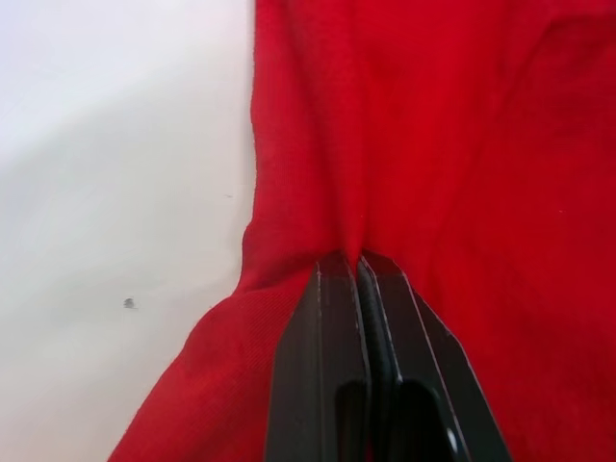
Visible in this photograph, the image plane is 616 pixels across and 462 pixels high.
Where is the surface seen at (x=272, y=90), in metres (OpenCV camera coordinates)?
(-0.009, -0.036, 0.099)

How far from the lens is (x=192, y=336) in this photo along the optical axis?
0.301 ft

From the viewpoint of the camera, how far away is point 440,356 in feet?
0.198

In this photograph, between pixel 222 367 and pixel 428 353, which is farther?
pixel 222 367

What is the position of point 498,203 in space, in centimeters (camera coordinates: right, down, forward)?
(5.0, -0.7, 10.0)

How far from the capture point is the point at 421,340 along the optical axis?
0.204 feet

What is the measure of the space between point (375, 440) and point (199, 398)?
0.040 meters

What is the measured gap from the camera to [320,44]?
0.091m

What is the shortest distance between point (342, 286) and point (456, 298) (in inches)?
1.55

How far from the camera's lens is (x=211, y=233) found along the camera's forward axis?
0.111 m

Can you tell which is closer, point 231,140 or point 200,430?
point 200,430

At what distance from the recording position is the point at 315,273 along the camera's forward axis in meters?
0.075

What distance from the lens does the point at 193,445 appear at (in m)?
0.074

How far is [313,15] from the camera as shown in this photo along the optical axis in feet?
0.298

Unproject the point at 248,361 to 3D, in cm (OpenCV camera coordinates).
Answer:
(-1.3, 2.9, 8.2)

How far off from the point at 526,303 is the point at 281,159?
69mm

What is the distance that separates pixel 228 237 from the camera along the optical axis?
0.366 feet

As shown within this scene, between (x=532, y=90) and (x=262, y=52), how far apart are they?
7.8 cm

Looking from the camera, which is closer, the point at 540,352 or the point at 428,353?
the point at 428,353
